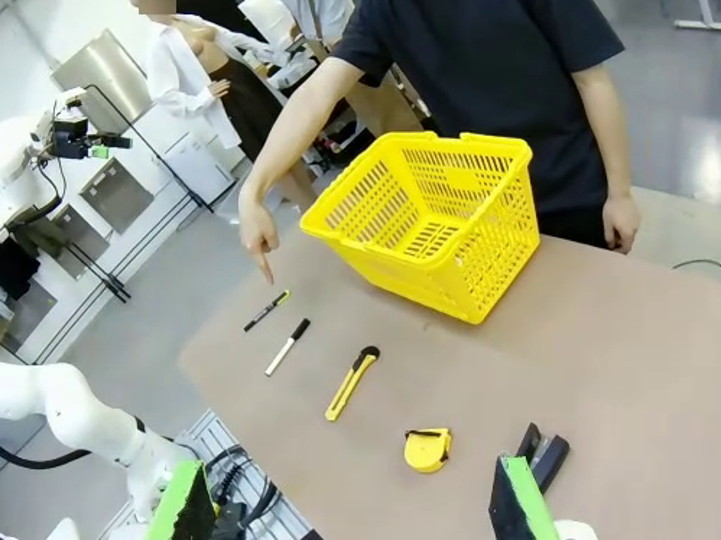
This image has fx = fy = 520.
the point at (15,523) camera distance = 2.8 m.
viewer distance to the point at (711,25) = 2.4 m.
the point at (663,171) compared to the point at (64,351), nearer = The point at (663,171).
the point at (103,104) distance to camera = 3.9 m.
greater camera distance (the point at (662,41), the point at (117,26)) = The point at (117,26).
the point at (103,104) to the point at (662,41) dist = 4.2 m.
